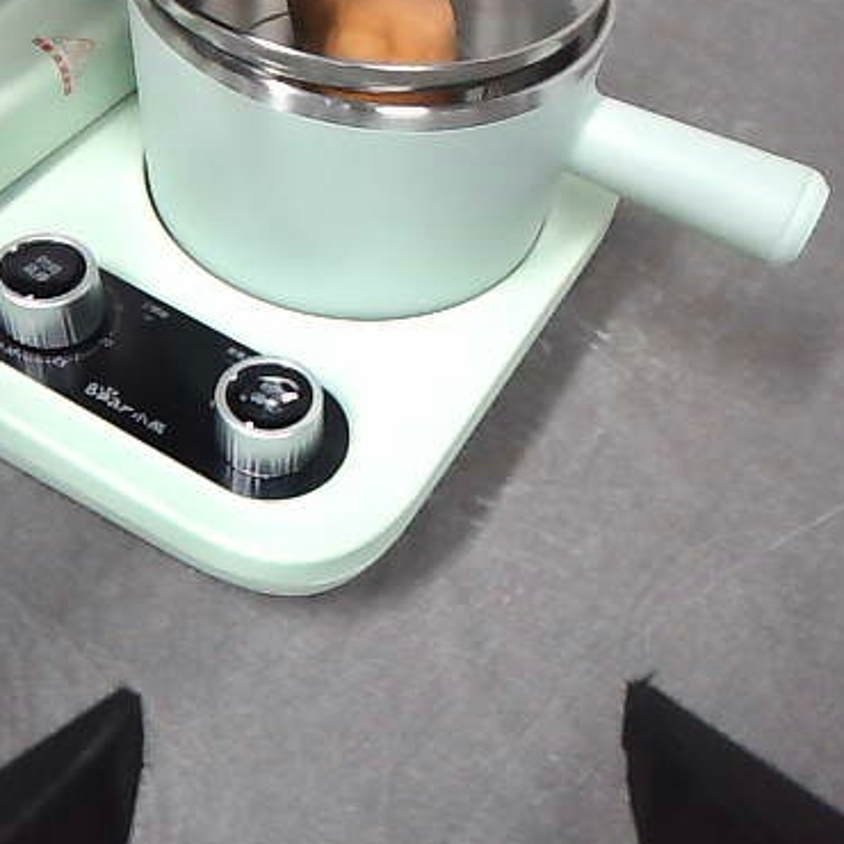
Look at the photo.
**What's the move from fingertips to the potatoes at <375, 1>, per gripper axis? No need to be exact. Reply in plain English.**
I'd say 0.00 m left, 0.09 m up and 0.25 m forward.

